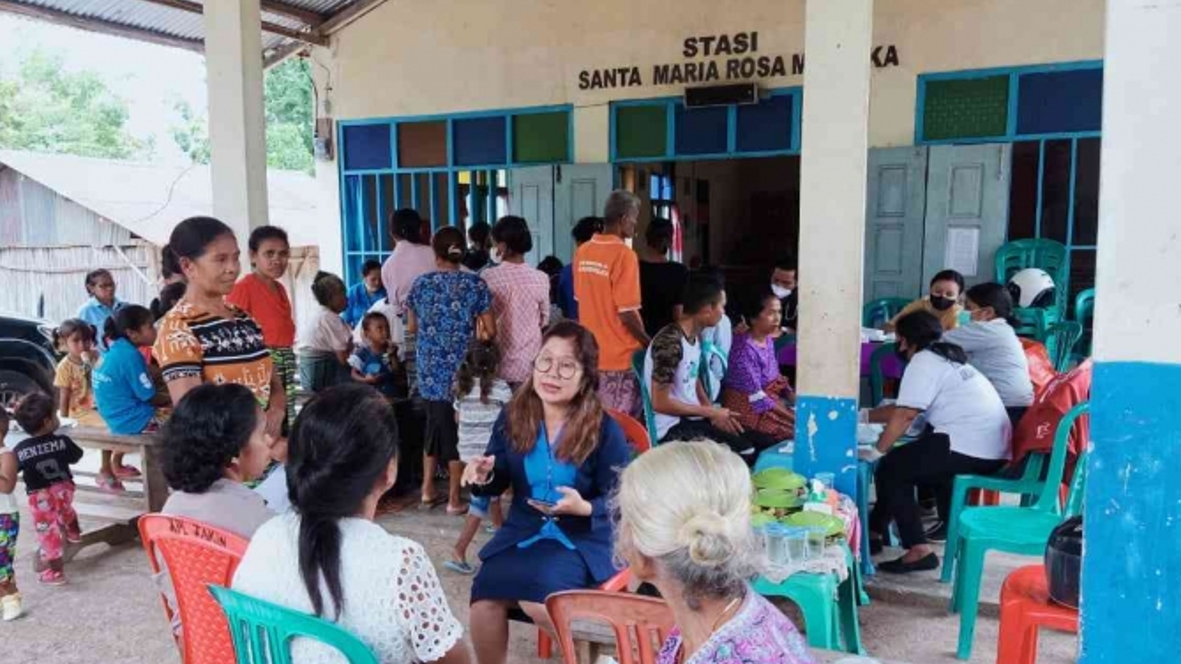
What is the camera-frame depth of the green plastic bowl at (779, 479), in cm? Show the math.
Edge pixels: (752, 480), (806, 480)
Physical size across the view ≈ 18.4 cm
Size in the image = 806 - 752 = 54 px
Focal length ≈ 940 px
Distance = focal length × physical size / size in the image = 940 × 18.4 / 54 = 320.3 cm
